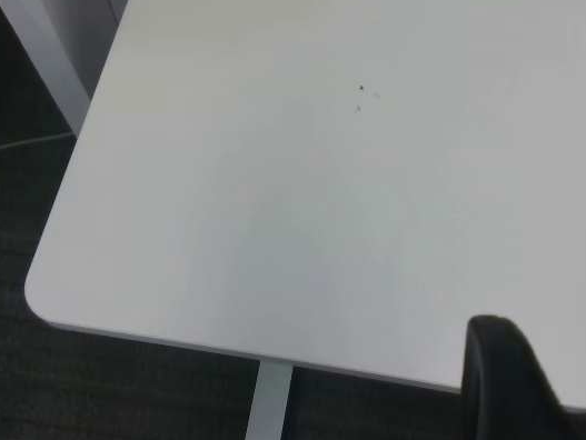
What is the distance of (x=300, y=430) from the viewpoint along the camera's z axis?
1.422 m

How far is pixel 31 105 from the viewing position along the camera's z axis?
1.801 m

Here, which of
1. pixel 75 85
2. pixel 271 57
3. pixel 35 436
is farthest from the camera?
pixel 35 436

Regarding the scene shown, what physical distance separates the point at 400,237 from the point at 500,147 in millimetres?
117

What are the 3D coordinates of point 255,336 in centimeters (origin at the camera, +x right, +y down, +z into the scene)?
(-2.7, 8.4, 49.7)

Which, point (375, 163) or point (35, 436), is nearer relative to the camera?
point (375, 163)

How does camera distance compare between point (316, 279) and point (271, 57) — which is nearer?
point (316, 279)

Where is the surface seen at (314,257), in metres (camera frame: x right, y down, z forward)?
(0.016, 0.029, 0.519)

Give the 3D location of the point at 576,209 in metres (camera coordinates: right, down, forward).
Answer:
(0.220, -0.008, 0.526)

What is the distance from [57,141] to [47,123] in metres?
0.074

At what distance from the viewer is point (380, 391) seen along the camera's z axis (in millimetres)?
1446

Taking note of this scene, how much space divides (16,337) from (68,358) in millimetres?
129

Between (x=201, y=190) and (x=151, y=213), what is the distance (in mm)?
43

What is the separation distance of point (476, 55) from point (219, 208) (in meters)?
0.262

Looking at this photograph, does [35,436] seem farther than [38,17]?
Yes

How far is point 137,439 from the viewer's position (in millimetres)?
1428

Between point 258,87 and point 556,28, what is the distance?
27.0 cm

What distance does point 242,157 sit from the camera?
55.8 centimetres

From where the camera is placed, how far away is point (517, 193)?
1.750ft

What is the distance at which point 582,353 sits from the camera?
48.0 centimetres

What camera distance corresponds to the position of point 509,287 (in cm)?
50.3

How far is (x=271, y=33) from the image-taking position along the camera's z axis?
61.0cm

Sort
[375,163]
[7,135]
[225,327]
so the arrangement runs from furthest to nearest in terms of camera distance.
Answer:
[7,135] → [375,163] → [225,327]
